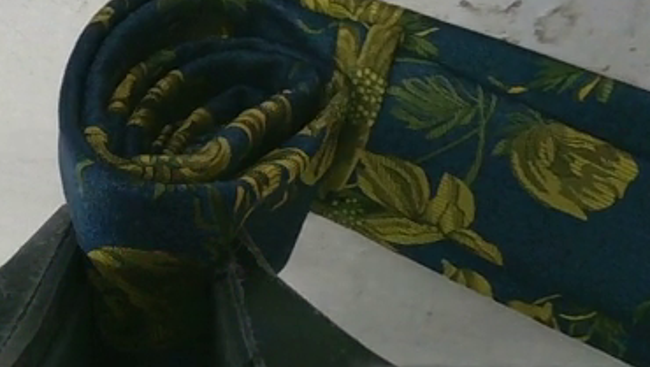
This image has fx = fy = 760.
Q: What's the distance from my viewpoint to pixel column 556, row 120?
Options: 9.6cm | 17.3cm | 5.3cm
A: 17.3cm
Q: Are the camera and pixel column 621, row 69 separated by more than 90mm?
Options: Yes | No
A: Yes
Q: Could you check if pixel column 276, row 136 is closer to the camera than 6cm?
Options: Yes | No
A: No
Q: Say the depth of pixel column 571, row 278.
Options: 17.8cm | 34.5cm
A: 17.8cm
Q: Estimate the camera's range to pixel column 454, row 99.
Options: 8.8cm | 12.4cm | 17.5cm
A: 17.5cm
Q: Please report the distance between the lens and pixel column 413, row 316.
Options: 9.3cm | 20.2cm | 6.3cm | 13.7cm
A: 20.2cm
